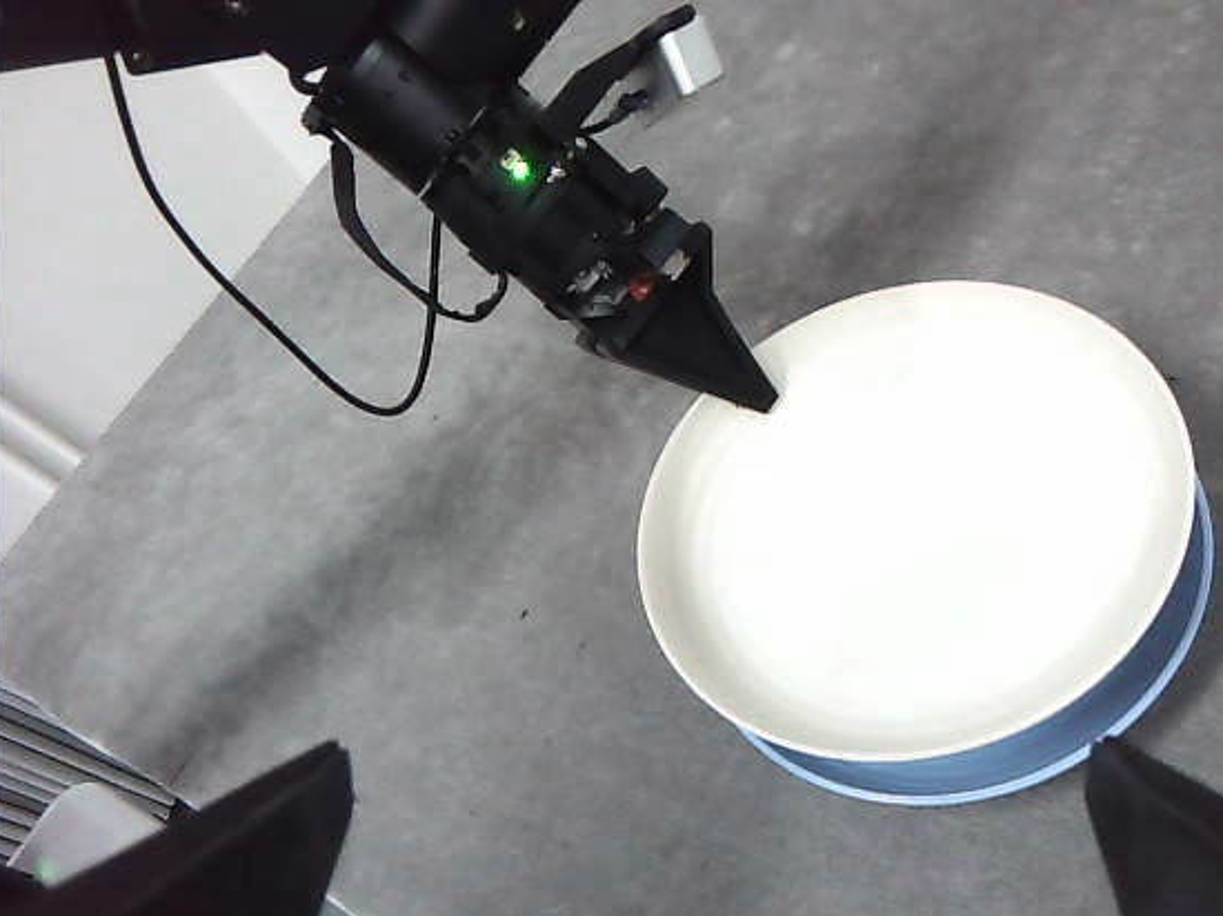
1. Determine the physical width of the white plate near (895, 565).
I'd estimate 20.3 centimeters.
2. Looking at this photo, is the blue plate near (1028, 757) or the white plate near (895, 565) farther from where the picture was taken?
The white plate.
